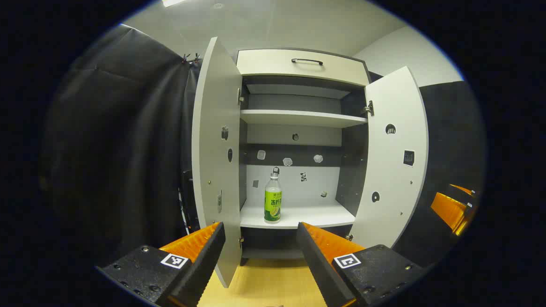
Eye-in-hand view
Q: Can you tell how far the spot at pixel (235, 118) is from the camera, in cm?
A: The camera is 40.8 centimetres from the spot at pixel (235, 118).
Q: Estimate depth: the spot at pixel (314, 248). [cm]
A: Maybe 9.1 centimetres.
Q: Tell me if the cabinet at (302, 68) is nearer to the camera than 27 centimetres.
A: no
